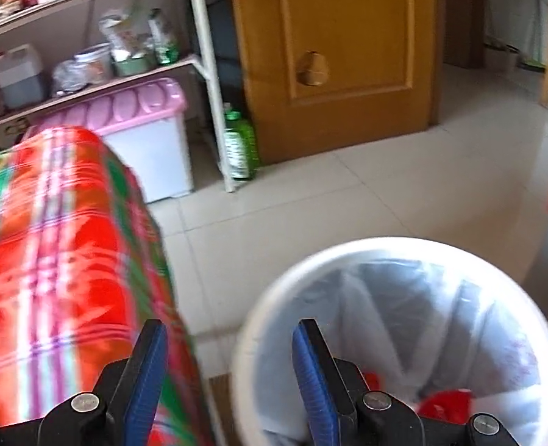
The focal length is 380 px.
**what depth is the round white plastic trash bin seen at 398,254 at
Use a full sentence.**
Along the camera's viewing axis, the round white plastic trash bin seen at 398,254 is 31.9 centimetres out.

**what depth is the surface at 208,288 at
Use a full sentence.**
Along the camera's viewing axis, the surface at 208,288 is 92.1 centimetres out.

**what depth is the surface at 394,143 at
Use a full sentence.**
Along the camera's viewing axis, the surface at 394,143 is 144.2 centimetres out.

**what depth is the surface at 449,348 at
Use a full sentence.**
Along the camera's viewing axis, the surface at 449,348 is 33.4 centimetres out.

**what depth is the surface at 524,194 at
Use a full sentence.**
Along the camera's viewing axis, the surface at 524,194 is 117.7 centimetres out.

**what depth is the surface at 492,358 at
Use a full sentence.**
Along the camera's viewing axis, the surface at 492,358 is 28.4 centimetres out.

